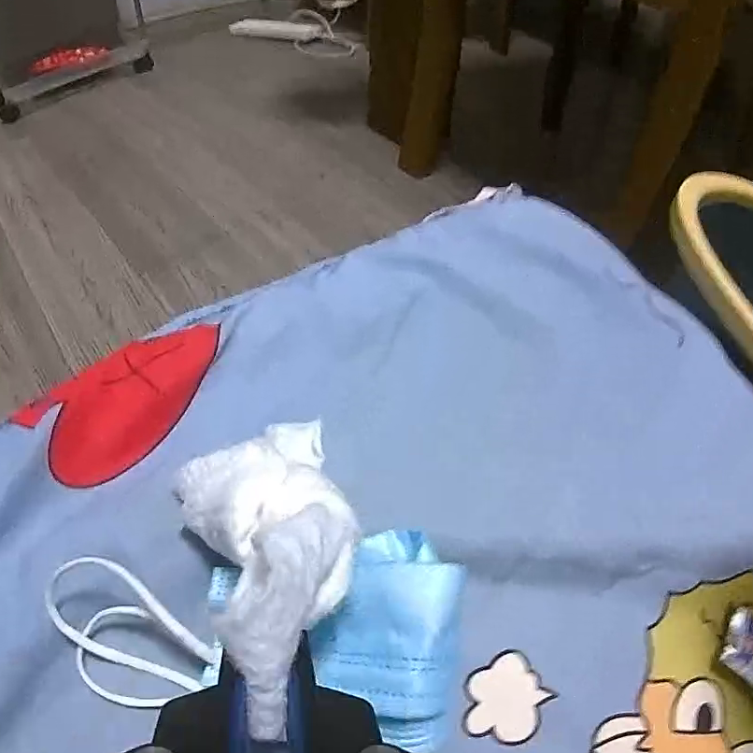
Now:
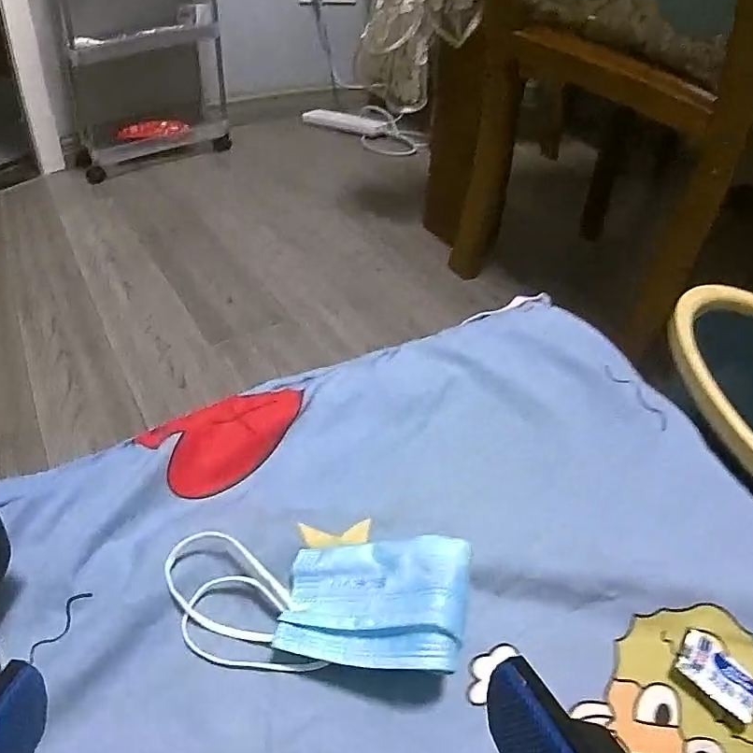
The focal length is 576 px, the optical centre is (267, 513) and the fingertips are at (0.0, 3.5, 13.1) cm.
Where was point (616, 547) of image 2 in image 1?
[644, 506]
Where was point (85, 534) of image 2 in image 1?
out of view
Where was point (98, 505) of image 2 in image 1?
out of view
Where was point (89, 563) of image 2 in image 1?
out of view
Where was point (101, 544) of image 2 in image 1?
out of view
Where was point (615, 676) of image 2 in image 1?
[648, 677]
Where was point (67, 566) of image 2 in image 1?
out of view
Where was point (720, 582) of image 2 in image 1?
out of view
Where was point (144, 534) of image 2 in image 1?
[29, 545]
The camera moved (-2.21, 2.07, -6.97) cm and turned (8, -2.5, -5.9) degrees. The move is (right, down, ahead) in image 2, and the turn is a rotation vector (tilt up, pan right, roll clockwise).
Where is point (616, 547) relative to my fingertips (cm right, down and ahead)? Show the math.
Same point in image 1: (644, 506)
Lens distortion: large, but it mostly cancels out here
With the camera's turn undone = (644, 506) rotated by (-8, 2.5, 5.9) degrees = (681, 630)
Disparity in y = 630 − 547 = 83 px
Pixels from centre = 630 − 513 = 117 px
Depth = (focal length × move down − pixels from centre × move ahead) / disparity = (576 × 2.07 − 117 × (-6.97)) / 83 = (1192.32 − (-815.49)) / 83 = 2007.81 / 83 = 24.2 cm
Right of the camera ≈ 16.9 cm
Down from the camera ≈ 1.7 cm
From the fingertips = (right, down, depth) − fingertips = (16.9, 1.7, 24.2) − (0.0, 3.5, 13.1) = (16.9, -1.8, 11.1) cm
Between the fingers? no
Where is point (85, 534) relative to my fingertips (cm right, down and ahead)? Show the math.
Same point in image 1: out of view, so can't triangulate
Depth by eye ≈ 25.9 cm
Right of the camera ≈ -8.5 cm
Down from the camera ≈ 1.0 cm
From the fingertips = (right, down, depth) − fingertips = (-8.5, 1.0, 25.9) − (0.0, 3.5, 13.1) = (-8.5, -2.5, 12.8) cm
Between the fingers? no
